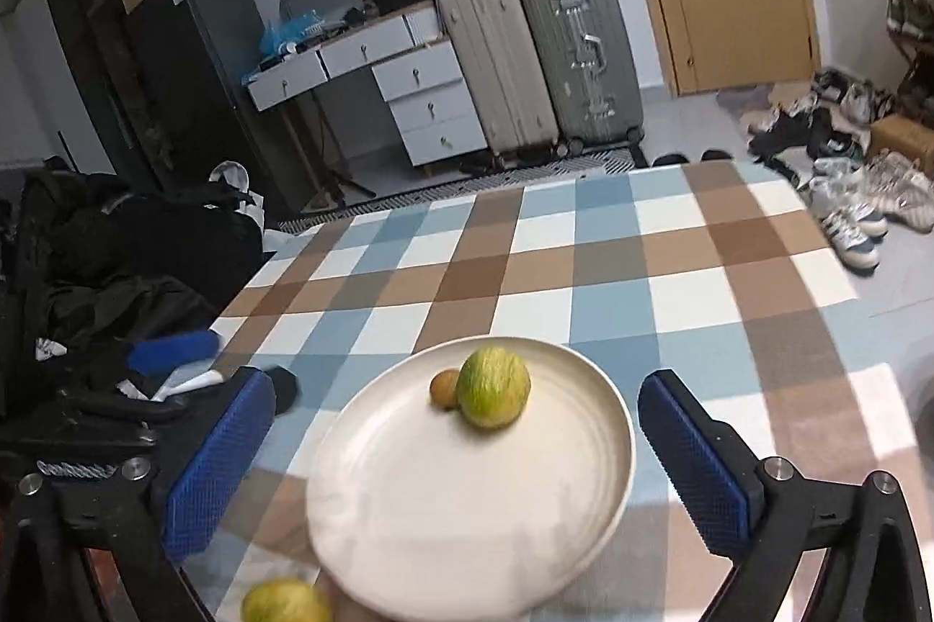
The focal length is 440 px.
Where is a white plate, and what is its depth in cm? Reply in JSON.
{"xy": [429, 546], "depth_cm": 21.1}
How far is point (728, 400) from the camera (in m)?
0.224
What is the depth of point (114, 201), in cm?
75.5
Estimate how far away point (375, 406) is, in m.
0.302
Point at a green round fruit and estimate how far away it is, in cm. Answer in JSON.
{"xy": [494, 387], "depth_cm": 25.3}
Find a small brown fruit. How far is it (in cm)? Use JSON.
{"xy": [445, 388], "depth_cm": 28.5}
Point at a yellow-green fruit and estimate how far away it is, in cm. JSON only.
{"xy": [286, 615], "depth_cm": 15.4}
